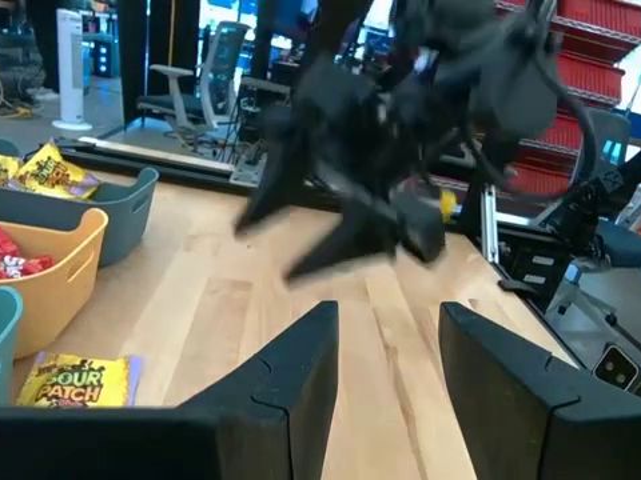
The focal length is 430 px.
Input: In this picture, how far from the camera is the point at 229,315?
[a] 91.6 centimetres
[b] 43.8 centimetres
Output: b
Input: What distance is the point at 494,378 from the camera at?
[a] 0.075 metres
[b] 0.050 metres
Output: a
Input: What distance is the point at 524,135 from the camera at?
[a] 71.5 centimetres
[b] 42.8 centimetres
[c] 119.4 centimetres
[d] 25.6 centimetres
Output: d
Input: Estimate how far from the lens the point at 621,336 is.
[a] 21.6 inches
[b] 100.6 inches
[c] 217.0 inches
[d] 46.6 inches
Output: b
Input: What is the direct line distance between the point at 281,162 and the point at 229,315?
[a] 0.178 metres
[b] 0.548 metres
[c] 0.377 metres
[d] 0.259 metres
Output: a
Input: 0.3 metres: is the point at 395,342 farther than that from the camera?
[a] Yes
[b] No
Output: a
